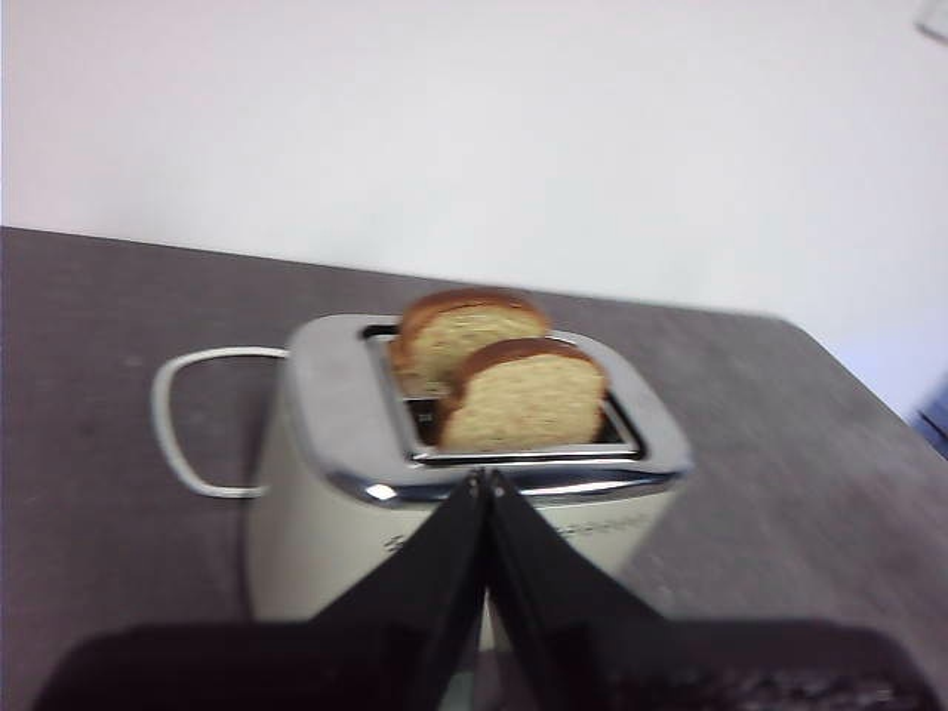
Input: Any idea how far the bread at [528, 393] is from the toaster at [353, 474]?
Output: I get 10.7 centimetres.
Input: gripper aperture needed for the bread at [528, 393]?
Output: That'd be about 6.4 centimetres.
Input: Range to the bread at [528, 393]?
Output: It's about 37.5 centimetres away.
